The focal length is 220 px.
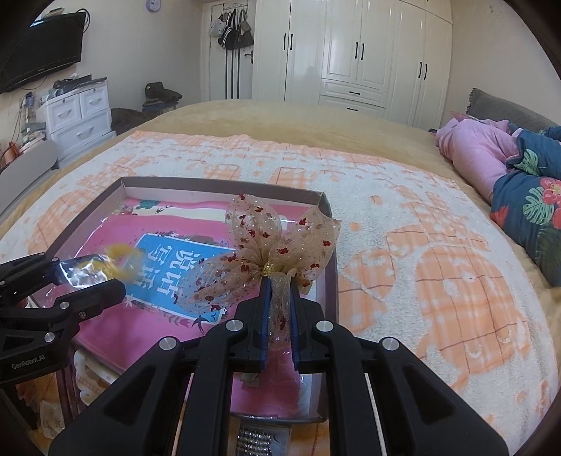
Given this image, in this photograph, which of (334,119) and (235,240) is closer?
(235,240)

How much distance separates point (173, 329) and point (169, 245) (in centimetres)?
9.6

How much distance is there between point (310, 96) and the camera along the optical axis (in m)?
2.11

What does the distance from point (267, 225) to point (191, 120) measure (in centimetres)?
79.9

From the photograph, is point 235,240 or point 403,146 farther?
point 403,146

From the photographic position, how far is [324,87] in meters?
2.01

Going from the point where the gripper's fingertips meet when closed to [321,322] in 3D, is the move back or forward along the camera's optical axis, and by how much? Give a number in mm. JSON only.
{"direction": "back", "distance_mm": 50}

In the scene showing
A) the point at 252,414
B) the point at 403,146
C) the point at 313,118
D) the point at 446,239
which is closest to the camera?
the point at 252,414

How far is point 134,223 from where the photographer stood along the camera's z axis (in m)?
0.23

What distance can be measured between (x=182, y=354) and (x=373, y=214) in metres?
0.27

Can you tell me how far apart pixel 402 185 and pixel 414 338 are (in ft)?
1.04

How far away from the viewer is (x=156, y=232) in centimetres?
22.3

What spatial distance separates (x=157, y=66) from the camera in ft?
5.23

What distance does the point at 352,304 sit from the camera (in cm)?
17.2

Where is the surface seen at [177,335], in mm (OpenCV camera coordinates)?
(-79, 82, 141)

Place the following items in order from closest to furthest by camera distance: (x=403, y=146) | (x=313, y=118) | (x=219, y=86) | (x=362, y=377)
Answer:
(x=362, y=377), (x=403, y=146), (x=313, y=118), (x=219, y=86)

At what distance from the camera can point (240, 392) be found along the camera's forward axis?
0.373 feet

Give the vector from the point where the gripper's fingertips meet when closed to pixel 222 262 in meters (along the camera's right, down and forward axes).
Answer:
(-0.036, -0.016, 0.003)

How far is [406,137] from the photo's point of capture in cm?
84.7

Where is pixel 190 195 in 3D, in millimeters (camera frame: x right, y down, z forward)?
(-116, -46, 266)

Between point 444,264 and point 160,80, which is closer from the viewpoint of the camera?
point 444,264

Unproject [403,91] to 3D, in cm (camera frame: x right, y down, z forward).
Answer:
(144.0, -160.4, 177.3)

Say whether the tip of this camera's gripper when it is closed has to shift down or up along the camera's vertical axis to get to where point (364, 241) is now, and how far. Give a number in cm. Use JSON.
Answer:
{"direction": "up", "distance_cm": 2.5}

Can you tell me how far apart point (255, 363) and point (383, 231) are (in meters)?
0.23

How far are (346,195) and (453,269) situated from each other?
18.6 centimetres

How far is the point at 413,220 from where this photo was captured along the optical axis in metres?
0.27

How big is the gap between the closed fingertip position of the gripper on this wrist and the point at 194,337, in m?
0.08
